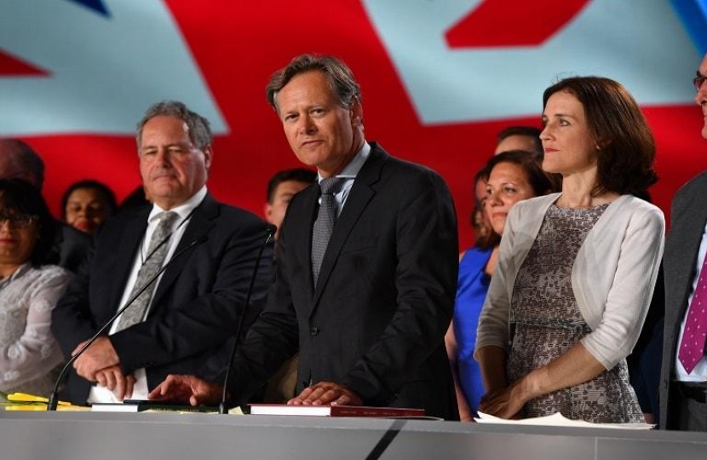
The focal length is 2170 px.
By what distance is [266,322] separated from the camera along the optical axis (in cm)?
549

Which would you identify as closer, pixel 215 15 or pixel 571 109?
pixel 571 109

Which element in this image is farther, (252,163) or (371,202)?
(252,163)

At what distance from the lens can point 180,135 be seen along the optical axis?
7363 mm

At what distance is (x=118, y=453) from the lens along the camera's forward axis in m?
3.57

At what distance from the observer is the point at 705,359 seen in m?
4.72

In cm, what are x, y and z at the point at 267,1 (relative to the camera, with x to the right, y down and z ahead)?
(-37, -98, 930)

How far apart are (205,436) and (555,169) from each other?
207cm

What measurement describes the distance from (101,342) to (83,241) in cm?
171

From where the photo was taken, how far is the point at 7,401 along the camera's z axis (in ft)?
15.2

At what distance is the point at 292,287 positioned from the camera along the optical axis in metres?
5.34

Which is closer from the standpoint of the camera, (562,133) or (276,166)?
(562,133)

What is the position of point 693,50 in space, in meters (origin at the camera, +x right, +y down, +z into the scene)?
(1.23, -0.65, 7.87)

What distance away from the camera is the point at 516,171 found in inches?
264

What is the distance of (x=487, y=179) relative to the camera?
22.6 ft

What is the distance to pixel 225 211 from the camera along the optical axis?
720cm

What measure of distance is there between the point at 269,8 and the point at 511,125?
1.57 meters

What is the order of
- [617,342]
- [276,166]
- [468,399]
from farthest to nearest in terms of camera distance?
1. [276,166]
2. [468,399]
3. [617,342]

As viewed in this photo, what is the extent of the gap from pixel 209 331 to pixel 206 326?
0.02 metres

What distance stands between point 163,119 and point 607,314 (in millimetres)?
2765

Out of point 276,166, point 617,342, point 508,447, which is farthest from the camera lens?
point 276,166

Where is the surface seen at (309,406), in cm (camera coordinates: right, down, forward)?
(-7, 29, 358)

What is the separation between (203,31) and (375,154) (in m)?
4.12
